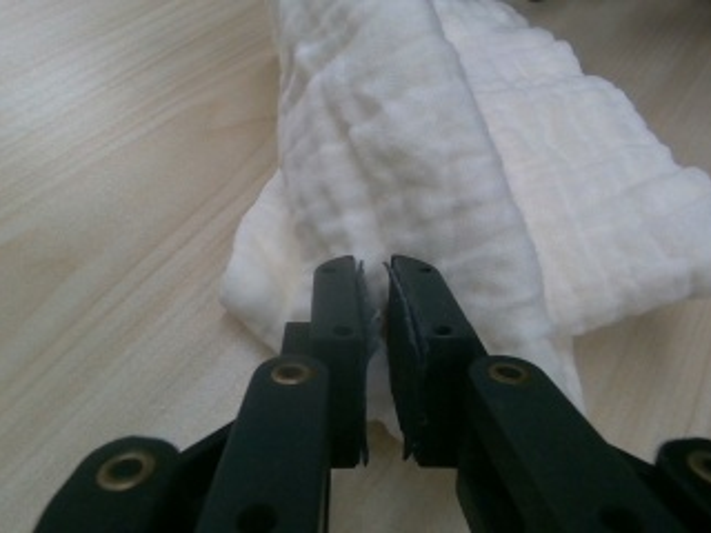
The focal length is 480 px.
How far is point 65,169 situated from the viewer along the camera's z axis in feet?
0.484

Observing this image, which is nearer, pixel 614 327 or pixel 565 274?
pixel 565 274

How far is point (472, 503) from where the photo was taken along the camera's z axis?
70 mm

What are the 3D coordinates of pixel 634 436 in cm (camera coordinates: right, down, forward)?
(7.2, 4.4, 12.8)

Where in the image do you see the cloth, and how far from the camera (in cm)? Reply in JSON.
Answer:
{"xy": [478, 167], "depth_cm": 10.2}

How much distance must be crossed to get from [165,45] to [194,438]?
15.1 centimetres

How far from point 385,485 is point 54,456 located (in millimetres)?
77

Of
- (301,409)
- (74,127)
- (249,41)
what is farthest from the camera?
(249,41)

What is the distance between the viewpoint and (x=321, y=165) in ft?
0.393

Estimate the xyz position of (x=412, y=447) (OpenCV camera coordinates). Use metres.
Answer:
(0.009, 0.030, 0.080)

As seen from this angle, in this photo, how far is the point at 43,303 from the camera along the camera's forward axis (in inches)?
4.90

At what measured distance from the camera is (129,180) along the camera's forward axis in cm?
14.9

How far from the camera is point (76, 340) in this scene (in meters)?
0.121

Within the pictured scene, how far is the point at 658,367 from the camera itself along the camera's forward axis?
139mm

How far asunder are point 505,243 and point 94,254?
0.363ft

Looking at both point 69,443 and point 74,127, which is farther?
point 74,127

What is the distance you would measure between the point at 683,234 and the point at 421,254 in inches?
2.40

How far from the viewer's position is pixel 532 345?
0.098 meters
